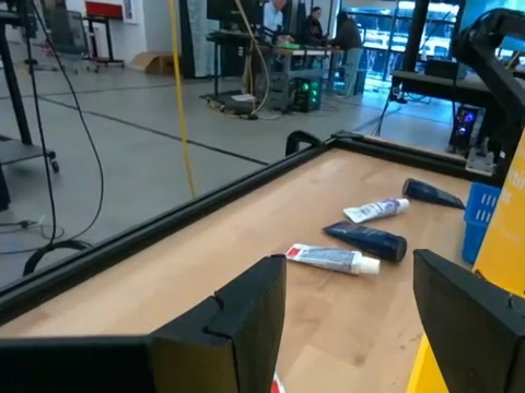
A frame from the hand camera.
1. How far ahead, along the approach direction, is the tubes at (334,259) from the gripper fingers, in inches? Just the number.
9.3
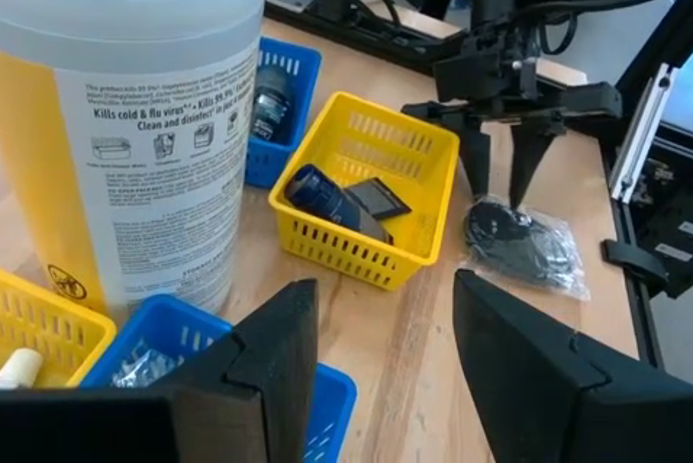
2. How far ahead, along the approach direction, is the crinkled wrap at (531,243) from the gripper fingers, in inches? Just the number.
10.5
